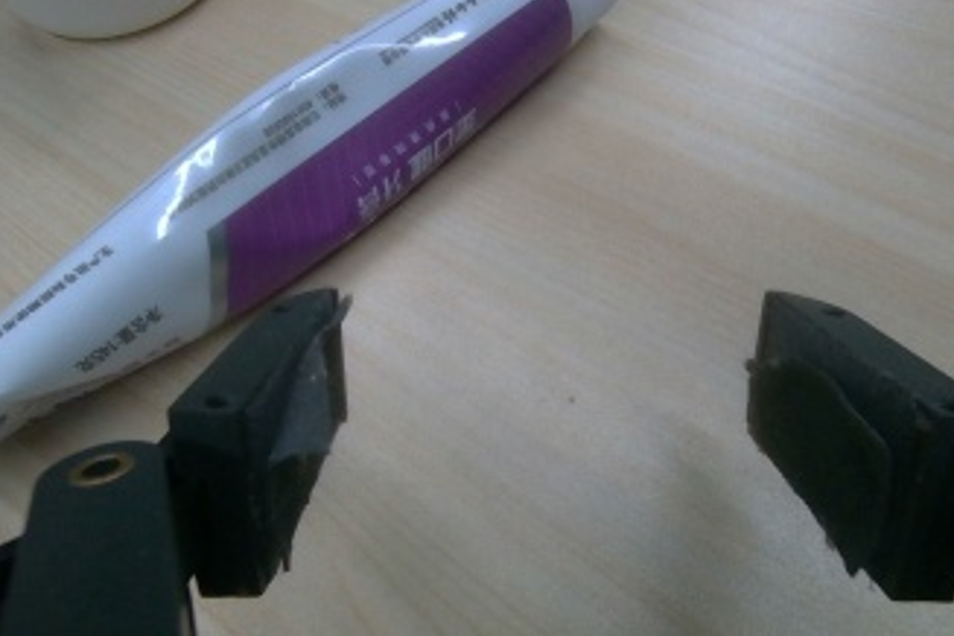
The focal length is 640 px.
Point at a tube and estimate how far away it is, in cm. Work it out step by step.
Position in the image: (354, 156)
Opposite edges: (187, 147), (289, 282)
Size in the image = √((289 − 187)² + (282 − 147)²) = 169 px
Real size ≈ 3.4 cm
Depth = focal length × real size ÷ size in the image = 640 × 3.4 ÷ 169 = 12.9 cm
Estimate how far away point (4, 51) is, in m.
0.196
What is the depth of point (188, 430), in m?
0.063
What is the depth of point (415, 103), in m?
0.141
